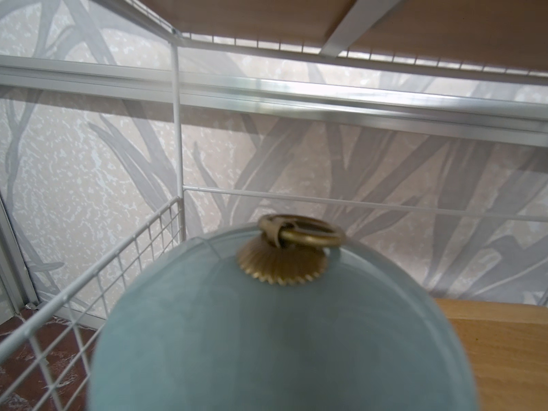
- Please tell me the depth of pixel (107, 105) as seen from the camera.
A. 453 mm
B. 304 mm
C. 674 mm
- B.
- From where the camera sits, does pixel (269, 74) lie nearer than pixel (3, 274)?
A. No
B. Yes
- B.
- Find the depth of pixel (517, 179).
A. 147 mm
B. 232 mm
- B.
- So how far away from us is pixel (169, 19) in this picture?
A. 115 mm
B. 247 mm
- A.
